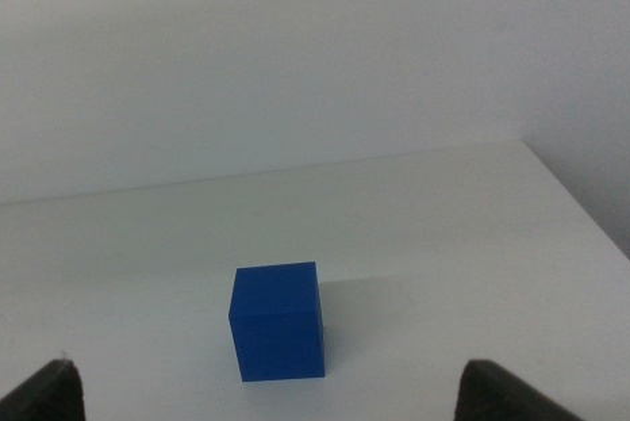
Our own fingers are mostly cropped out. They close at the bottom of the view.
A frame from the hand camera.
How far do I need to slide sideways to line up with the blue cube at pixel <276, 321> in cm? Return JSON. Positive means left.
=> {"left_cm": -1.4}
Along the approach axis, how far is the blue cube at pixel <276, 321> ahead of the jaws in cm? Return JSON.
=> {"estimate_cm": 20.0}
